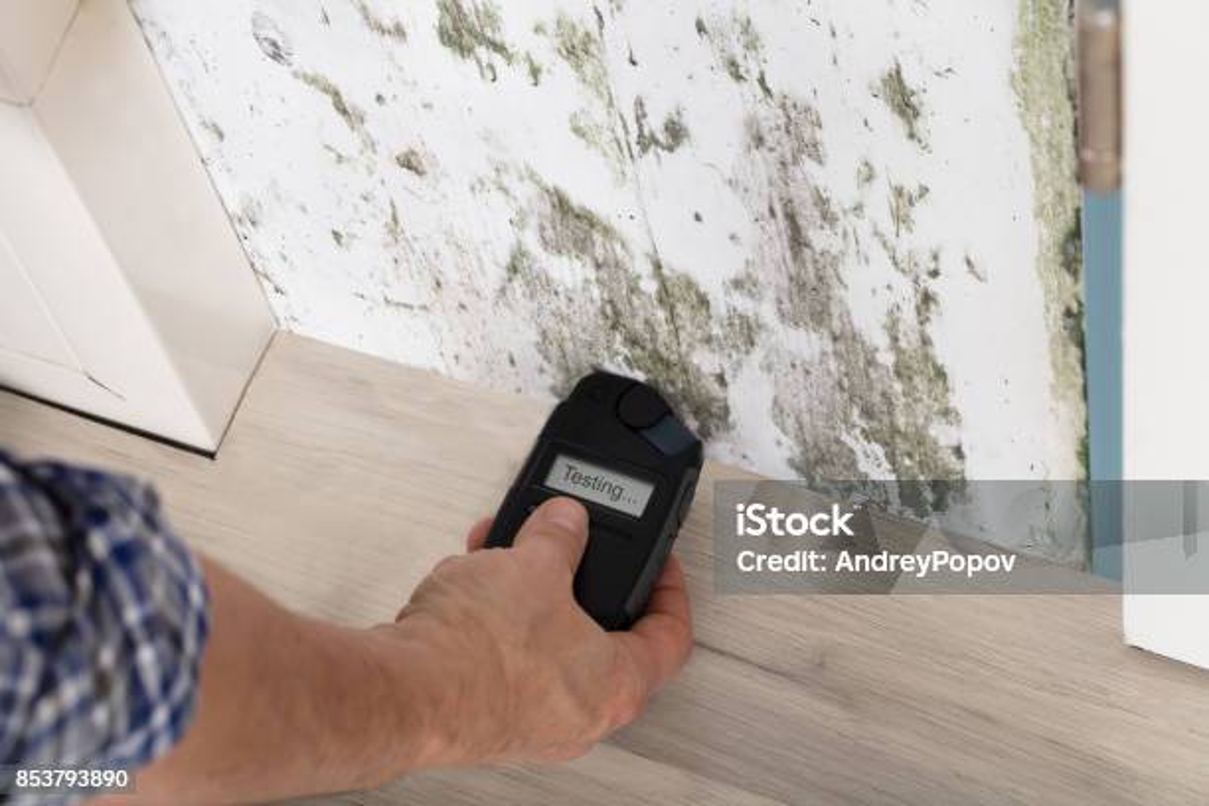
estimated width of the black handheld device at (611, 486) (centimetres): 9.4
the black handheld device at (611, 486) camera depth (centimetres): 117.3
